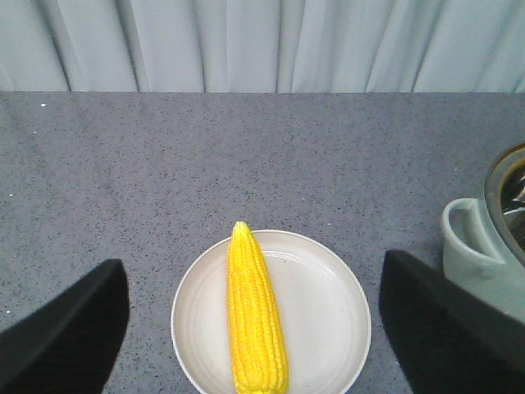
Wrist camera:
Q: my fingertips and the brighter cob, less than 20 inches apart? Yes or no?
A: yes
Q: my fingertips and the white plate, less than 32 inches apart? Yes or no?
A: yes
